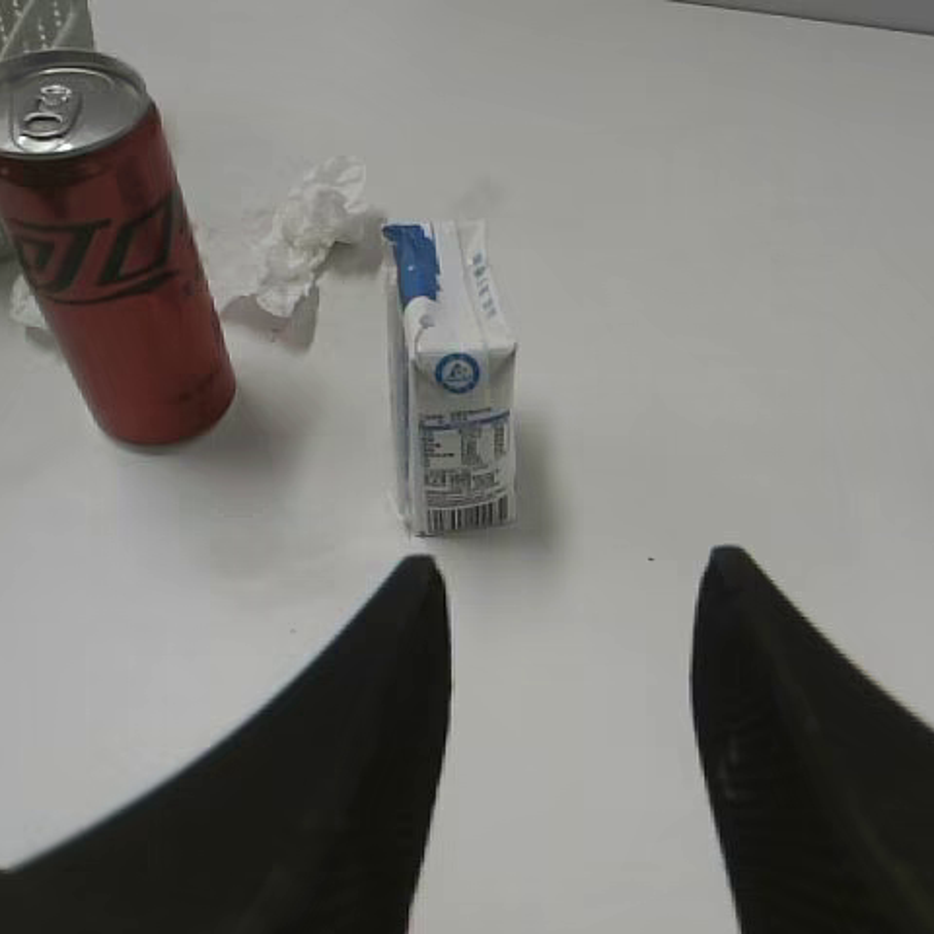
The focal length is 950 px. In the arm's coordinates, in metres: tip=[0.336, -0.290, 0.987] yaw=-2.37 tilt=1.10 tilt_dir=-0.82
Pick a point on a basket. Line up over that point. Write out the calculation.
Basket: at (2, 30)
Going straight down, the gripper lands: below the picture
Offset right in the picture ≈ -0.244 m
Offset up in the picture ≈ 0.356 m
Picture right, in the arm's axes = (cos(yaw), sin(yaw)) = (cos(-2.37), sin(-2.37)) = (-0.717, -0.697)
Picture up, in the arm's axes = (-sin(yaw), cos(yaw)) = (0.697, -0.717)
Move = offset right × picture right + offset up × picture up = -0.244 × (-0.717, -0.697) + 0.356 × (0.697, -0.717) = (0.423, -0.085) m
Target = tip + move = (0.336, -0.290) + (0.423, -0.085) = (0.759, -0.375) m
Length of the move = √(0.423² + (-0.085)²) = 0.431 m
Lined up to begin with (within 0.02 m)? 0.431 ≥ 0.02, so no
